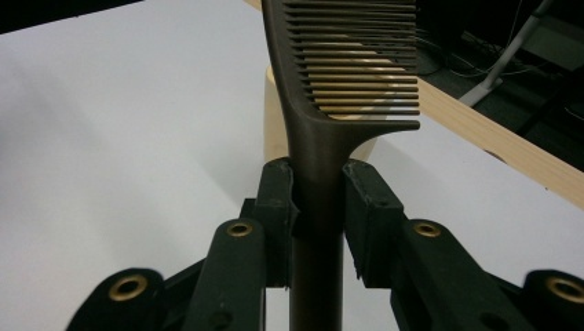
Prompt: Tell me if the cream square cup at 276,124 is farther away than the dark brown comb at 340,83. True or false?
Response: true

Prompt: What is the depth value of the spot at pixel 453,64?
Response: approximately 160.8 centimeters

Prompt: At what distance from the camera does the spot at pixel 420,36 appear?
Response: approximately 166.4 centimeters

